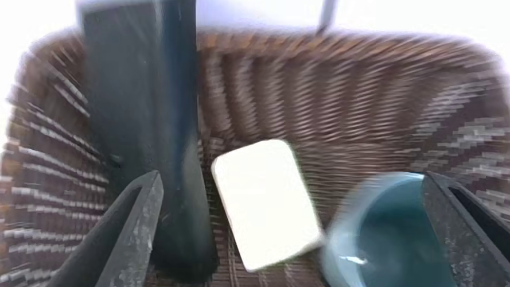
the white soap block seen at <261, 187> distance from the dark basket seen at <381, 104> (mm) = 110
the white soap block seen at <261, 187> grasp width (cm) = 6.4
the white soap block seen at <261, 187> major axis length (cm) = 9.2
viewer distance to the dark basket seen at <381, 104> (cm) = 27.8
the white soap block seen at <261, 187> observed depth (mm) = 286
